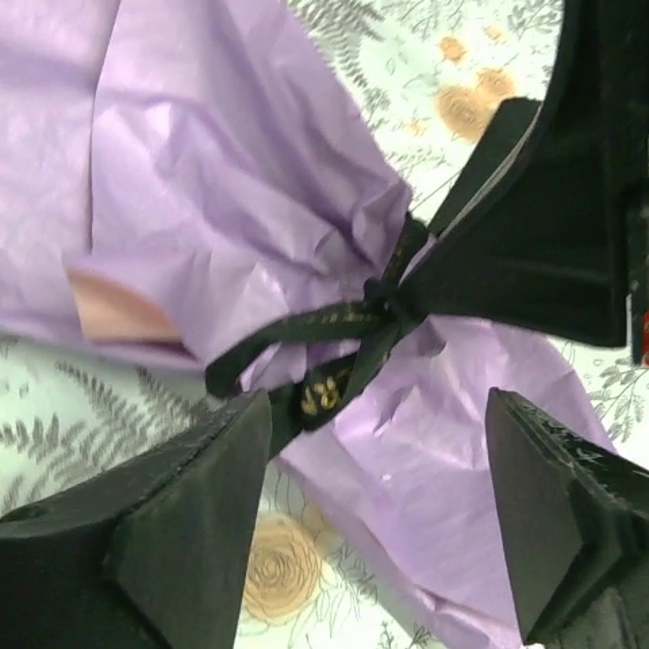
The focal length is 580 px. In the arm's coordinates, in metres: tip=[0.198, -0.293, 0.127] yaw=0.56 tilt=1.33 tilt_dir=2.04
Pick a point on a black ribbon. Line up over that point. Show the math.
Black ribbon: at (373, 321)
Spot straight below the gripper: (313, 461)
Gap right in the image ≈ 0.014 m
Gap up in the image ≈ 0.048 m
Image right, in the arm's axes = (cos(yaw), sin(yaw)) = (cos(0.56), sin(0.56)) = (0.847, 0.531)
Image up, in the arm's axes = (-sin(yaw), cos(yaw)) = (-0.531, 0.847)
Move = gap right · image right + gap up · image up = 0.014 · (0.847, 0.531) + 0.048 · (-0.531, 0.847) = (-0.014, 0.048) m
Target = tip + move = (0.198, -0.293) + (-0.014, 0.048) = (0.184, -0.245) m
Length of the move = √((-0.014)² + 0.048²) = 0.050 m
Lined up before the move (within 0.02 m)? 0.050 ≥ 0.02, so no
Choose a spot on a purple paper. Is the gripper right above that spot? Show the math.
Purple paper: at (127, 142)
Spot straight below the gripper: (313, 461)
Gap right in the image ≈ -0.085 m
Gap up in the image ≈ 0.123 m
Image right, in the arm's axes = (cos(yaw), sin(yaw)) = (cos(0.56), sin(0.56)) = (0.847, 0.531)
Image up, in the arm's axes = (-sin(yaw), cos(yaw)) = (-0.531, 0.847)
Move = gap right · image right + gap up · image up = -0.085 · (0.847, 0.531) + 0.123 · (-0.531, 0.847) = (-0.137, 0.059) m
Target = tip + move = (0.198, -0.293) + (-0.137, 0.059) = (0.061, -0.234) m
Length of the move = √((-0.137)² + 0.059²) = 0.149 m
Lined up (within 0.02 m)? 0.149 ≥ 0.02, so no
